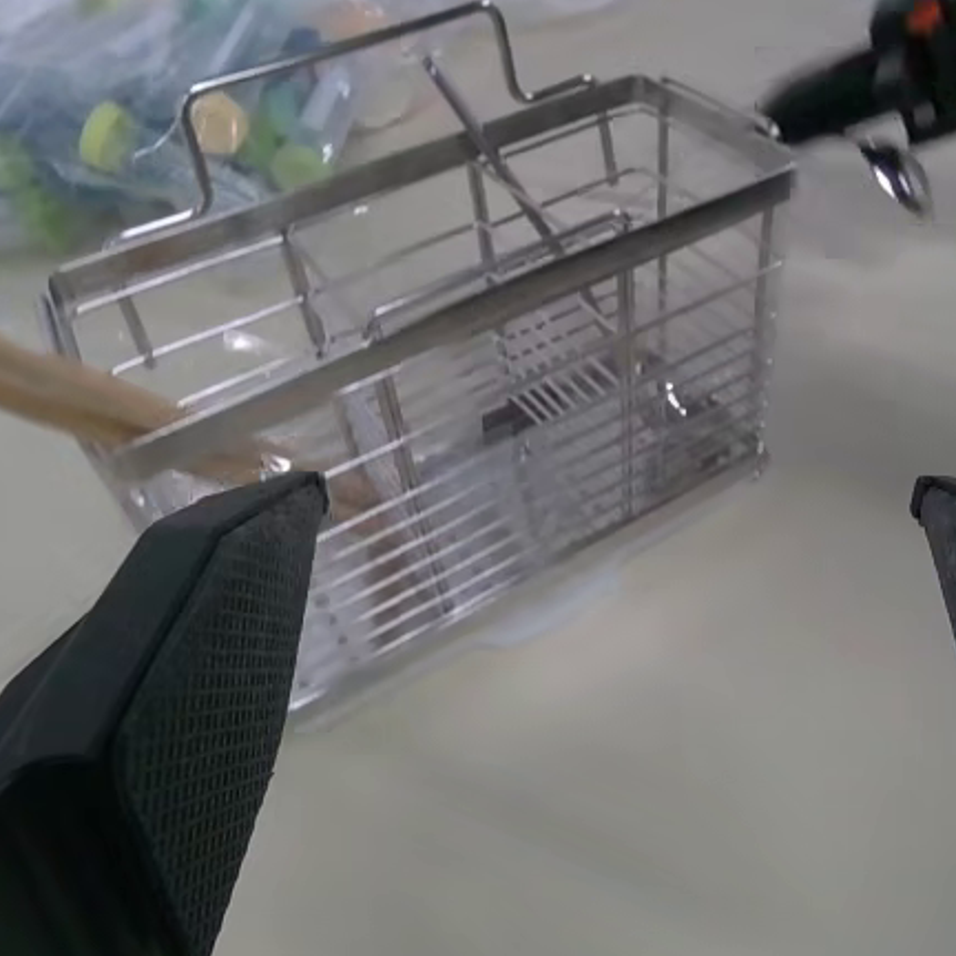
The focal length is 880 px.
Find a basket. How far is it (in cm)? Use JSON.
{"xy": [505, 319], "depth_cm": 21.9}
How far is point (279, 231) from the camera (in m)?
0.262
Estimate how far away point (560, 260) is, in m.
0.218
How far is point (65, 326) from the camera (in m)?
0.225
